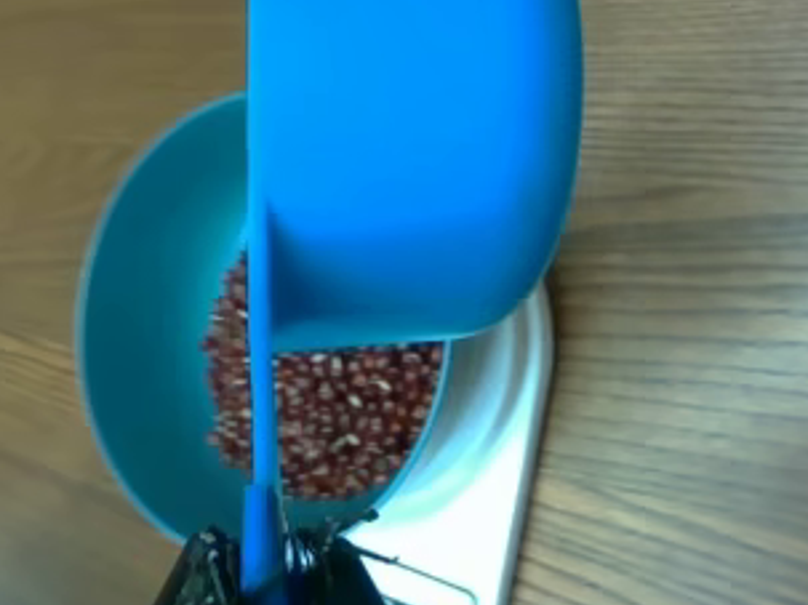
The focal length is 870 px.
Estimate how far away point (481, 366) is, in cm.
32.2
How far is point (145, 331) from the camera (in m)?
0.38
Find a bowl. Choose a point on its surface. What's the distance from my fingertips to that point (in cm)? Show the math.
Where the fingertips would meet: at (295, 580), depth: about 9.5 cm
Bowl: at (172, 230), depth: about 37.3 cm
Ahead = object depth - fingertip depth = 37.3 - 9.5 = 27.8 cm
Right of the fingertips: about -5.4 cm
Down from the fingertips: about -4.9 cm
Total distance = sqrt(ahead^2 + right^2 + down^2) = sqrt(27.8^2 + (-5.4)^2 + (-4.9)^2) = 28.7 cm
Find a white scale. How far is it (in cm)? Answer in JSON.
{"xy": [449, 529], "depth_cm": 34.0}
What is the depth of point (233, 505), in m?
0.34
